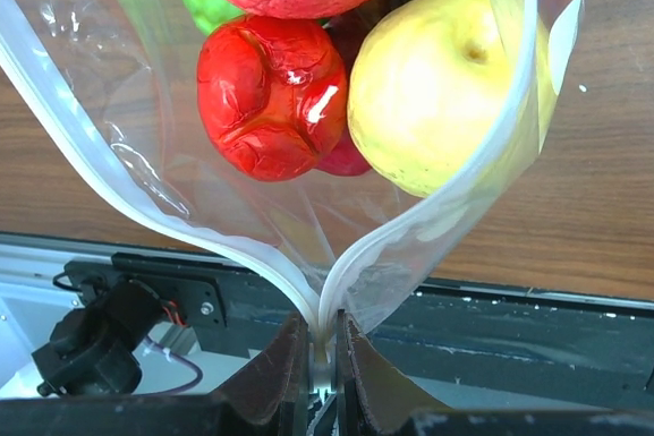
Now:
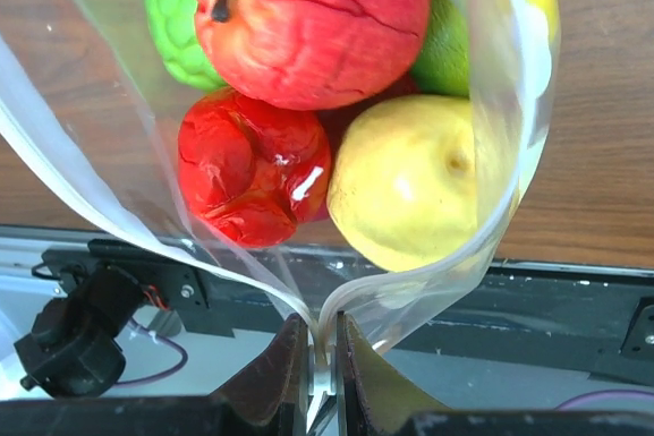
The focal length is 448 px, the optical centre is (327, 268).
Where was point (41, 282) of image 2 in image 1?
[60, 293]
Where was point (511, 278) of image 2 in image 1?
[536, 307]
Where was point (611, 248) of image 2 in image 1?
[639, 281]
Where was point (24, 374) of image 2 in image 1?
[41, 381]
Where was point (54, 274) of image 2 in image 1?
[75, 285]
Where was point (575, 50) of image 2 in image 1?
[609, 84]
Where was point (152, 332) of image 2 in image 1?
[166, 349]
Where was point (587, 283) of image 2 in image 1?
[614, 316]
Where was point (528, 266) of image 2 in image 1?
[553, 297]
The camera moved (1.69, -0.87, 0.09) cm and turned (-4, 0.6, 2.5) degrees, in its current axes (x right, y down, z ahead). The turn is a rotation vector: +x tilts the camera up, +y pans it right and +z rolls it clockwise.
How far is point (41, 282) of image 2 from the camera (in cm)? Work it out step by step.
In image 1: (60, 293)
Lens distortion: small
Without the rotation = (60, 293) rotated by (4, -0.6, -2.5) degrees = (55, 274)
Shift in x = 55 − 41 = 14 px
Pixels from centre = 55 − 327 = -272 px
Depth = (focal length × move right − pixels from centre × move ahead) ÷ shift = (448 × 1.69 − (-272) × 0.09) ÷ 14 = (757.12 − (-24.48)) ÷ 14 = 781.6 ÷ 14 = 55.8 cm
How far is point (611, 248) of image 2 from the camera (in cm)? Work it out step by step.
In image 1: (639, 281)
Lens distortion: small
Without the rotation = (639, 281) rotated by (4, -0.6, -2.5) degrees = (632, 236)
Shift in x = 632 − 611 = 21 px
Pixels from centre = 632 − 327 = 305 px
Depth = (focal length × move right − pixels from centre × move ahead) ÷ shift = (448 × 1.69 − 305 × 0.09) ÷ 21 = (757.12 − 27.45) ÷ 21 = 729.67 ÷ 21 = 34.7 cm
